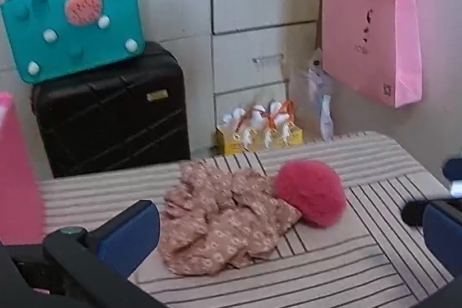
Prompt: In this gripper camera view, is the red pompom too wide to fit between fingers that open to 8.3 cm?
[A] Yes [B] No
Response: [B]

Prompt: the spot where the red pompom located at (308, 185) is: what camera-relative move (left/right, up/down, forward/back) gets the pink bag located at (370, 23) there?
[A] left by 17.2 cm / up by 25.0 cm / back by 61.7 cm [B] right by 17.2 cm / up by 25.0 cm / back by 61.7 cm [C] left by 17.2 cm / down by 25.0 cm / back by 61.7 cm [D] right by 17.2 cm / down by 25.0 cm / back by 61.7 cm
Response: [C]

